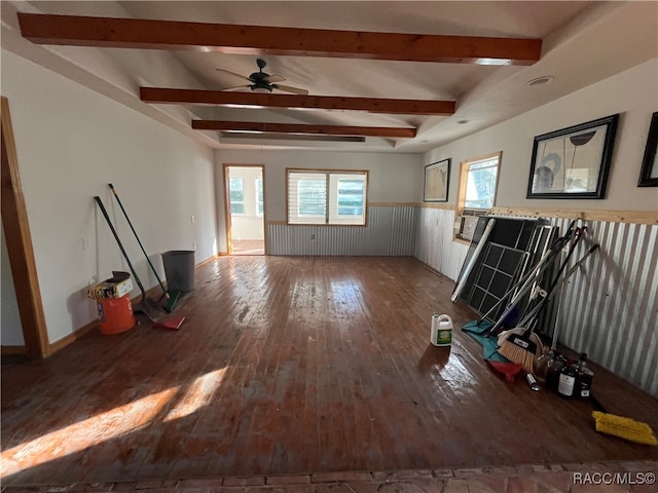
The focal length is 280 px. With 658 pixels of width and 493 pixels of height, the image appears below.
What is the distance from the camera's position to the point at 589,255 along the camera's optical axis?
2512 mm

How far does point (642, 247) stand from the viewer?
6.85ft

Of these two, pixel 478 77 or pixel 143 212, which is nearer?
pixel 478 77

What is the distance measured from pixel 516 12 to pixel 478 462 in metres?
2.86

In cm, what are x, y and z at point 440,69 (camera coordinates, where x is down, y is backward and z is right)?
(-187, -294, 117)

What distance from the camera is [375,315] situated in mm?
3428

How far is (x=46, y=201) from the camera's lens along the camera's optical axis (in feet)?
7.98

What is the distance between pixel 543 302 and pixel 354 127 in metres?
3.91

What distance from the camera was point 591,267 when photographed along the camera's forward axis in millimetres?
2500

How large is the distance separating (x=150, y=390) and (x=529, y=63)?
3.75m

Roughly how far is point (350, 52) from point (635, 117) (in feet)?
7.41

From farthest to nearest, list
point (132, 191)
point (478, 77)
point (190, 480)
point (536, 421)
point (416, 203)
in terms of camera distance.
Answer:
point (416, 203), point (132, 191), point (478, 77), point (536, 421), point (190, 480)

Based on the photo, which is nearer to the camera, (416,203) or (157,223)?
(157,223)

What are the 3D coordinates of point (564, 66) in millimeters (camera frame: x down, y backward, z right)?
(-1399, -2166, 1829)

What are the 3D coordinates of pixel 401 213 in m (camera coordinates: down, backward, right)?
(-0.82, -6.88, 1.78)

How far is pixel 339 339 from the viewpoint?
9.29 feet

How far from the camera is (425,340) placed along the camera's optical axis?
285cm

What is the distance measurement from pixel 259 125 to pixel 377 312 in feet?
12.3

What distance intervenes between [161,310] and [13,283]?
1325 millimetres

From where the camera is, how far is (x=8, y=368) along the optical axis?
2.24 meters

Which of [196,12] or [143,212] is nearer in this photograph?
[196,12]

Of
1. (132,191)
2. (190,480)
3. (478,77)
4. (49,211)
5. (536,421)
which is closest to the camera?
(190,480)

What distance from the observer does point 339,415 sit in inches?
71.9
